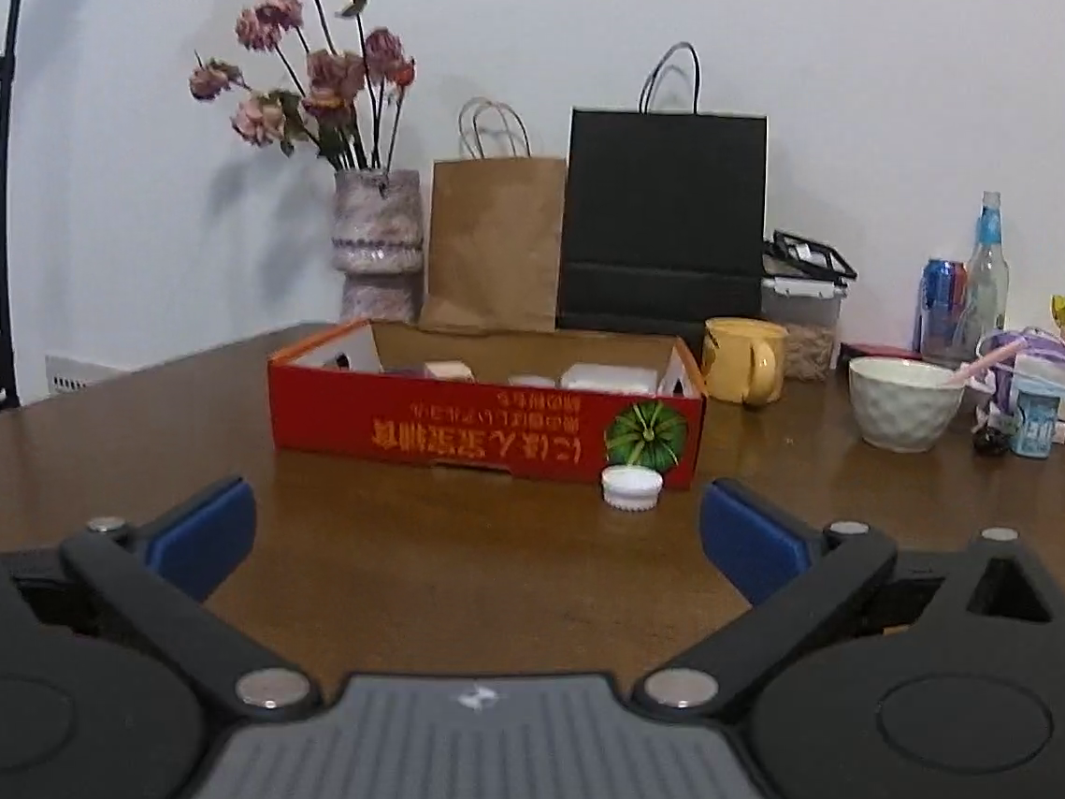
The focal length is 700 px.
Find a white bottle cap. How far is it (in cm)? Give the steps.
Location: (632, 486)
Edge pixels: (601, 489), (662, 489)
Span in the image = 662 - 601 = 61 px
Real span ~ 4.0 cm
Depth = focal length * real span / span in the image = 700 * 4.0 / 61 = 45.9 cm
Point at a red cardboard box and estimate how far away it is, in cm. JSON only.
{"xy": [488, 426], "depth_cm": 48.7}
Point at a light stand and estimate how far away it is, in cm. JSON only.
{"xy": [4, 114], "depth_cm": 89.2}
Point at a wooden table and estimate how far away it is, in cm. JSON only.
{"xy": [432, 543], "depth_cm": 39.0}
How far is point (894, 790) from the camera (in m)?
0.04
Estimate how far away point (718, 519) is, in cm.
12.1
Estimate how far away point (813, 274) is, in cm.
78.5
